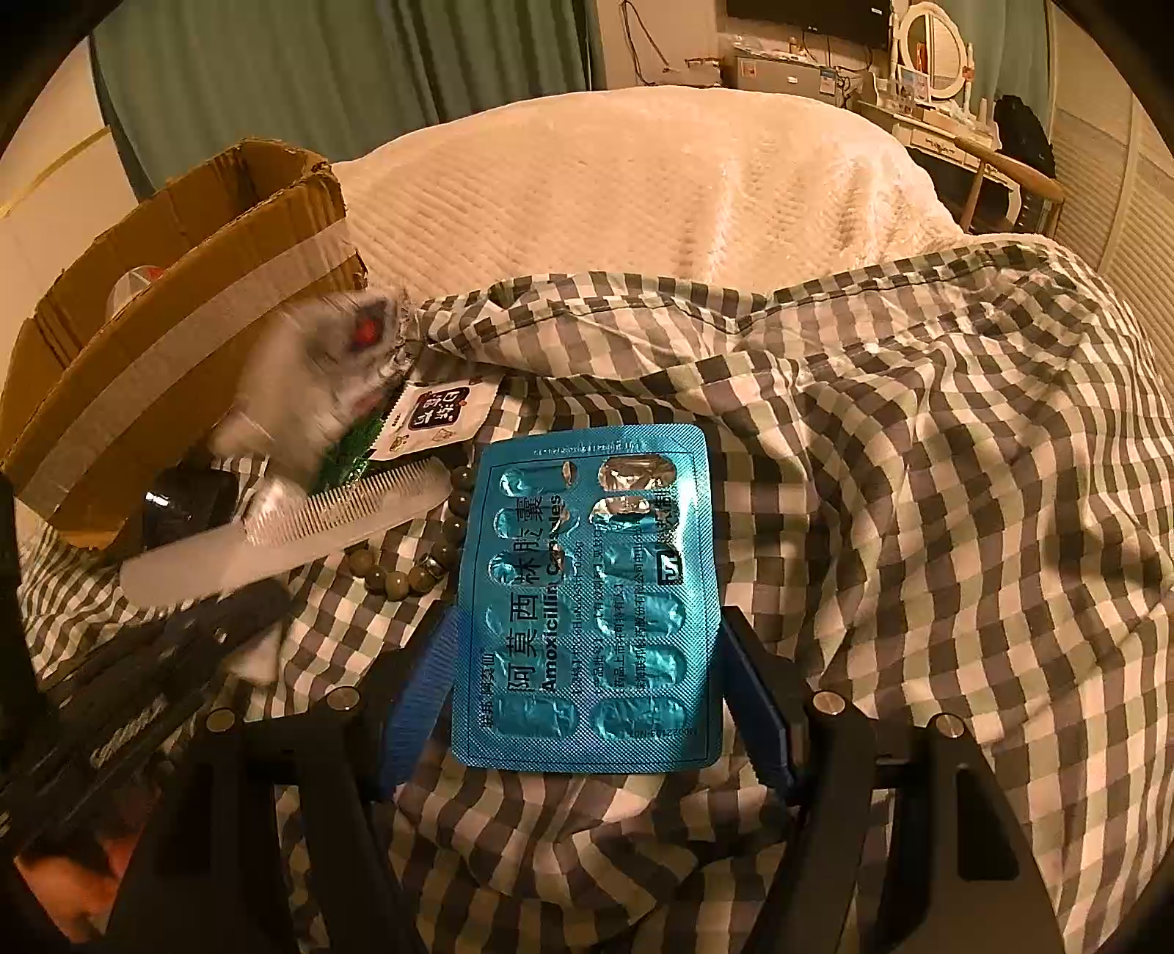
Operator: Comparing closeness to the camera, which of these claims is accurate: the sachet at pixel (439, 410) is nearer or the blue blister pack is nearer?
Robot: the blue blister pack is nearer
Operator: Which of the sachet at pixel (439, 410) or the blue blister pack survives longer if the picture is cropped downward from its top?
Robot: the blue blister pack
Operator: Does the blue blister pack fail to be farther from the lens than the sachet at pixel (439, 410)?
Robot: yes
